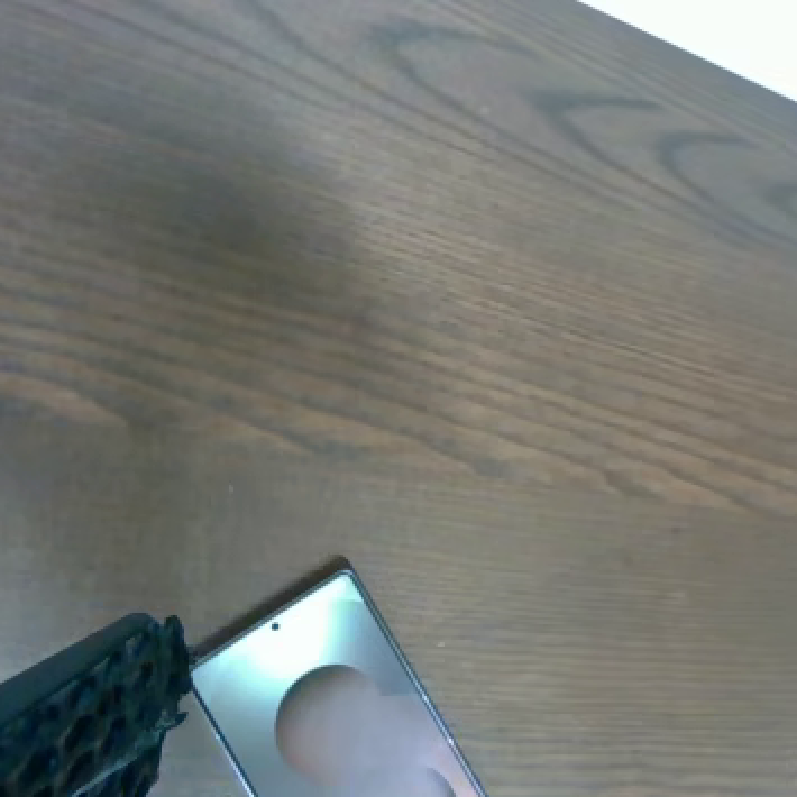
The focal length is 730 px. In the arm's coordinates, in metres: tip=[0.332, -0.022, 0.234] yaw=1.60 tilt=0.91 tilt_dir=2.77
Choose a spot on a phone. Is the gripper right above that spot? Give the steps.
Phone: at (326, 721)
Where the gripper would land: (232, 666)
Offset right in the picture ≈ 0.040 m
Offset up in the picture ≈ -0.021 m
Picture right, in the arm's axes = (cos(yaw), sin(yaw)) = (cos(1.60), sin(1.60)) = (-0.029, 1.000)
Picture up, in the arm's axes = (-sin(yaw), cos(yaw)) = (-1.000, -0.029)
Move = offset right × picture right + offset up × picture up = 0.040 × (-0.029, 1.000) + (-0.021) × (-1.000, -0.029) = (0.020, 0.041) m
New position = tip + move = (0.332, -0.022) + (0.020, 0.041) = (0.352, 0.019) m
Distance to move = √(0.020² + 0.041²) = 0.046 m
Lined up (within 0.02 m)? 0.046 ≥ 0.02, so no
